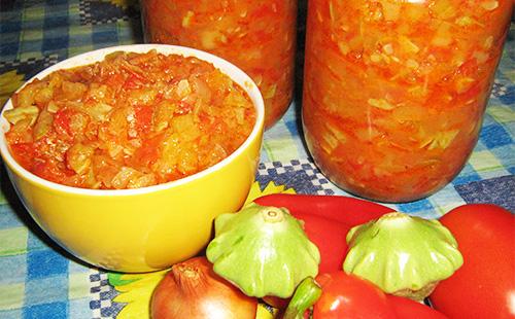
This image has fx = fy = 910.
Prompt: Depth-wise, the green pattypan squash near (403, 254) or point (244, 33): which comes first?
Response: the green pattypan squash near (403, 254)

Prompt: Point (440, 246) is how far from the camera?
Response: about 48.7 cm

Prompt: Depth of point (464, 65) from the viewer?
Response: about 52.6 cm

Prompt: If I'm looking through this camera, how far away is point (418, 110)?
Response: about 54.2 cm

